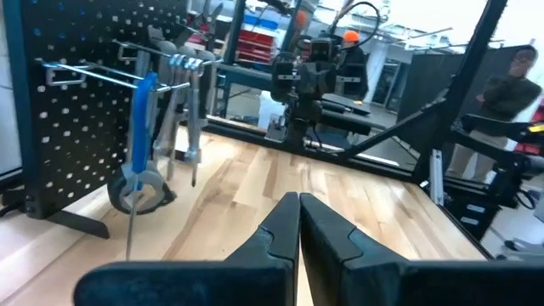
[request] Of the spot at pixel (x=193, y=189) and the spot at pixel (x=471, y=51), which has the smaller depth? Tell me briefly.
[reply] The spot at pixel (x=193, y=189) is the nearer one.
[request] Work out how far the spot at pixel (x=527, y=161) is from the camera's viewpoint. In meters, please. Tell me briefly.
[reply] Around 0.700 meters.
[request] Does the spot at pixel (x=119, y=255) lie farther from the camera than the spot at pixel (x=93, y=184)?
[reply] No.
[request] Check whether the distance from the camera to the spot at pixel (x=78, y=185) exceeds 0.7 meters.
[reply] No.
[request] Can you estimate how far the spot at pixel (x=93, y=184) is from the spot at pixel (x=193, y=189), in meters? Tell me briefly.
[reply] About 0.150 meters, straight-line.
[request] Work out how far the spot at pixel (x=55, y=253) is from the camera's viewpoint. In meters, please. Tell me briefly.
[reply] I'd say 0.283 meters.
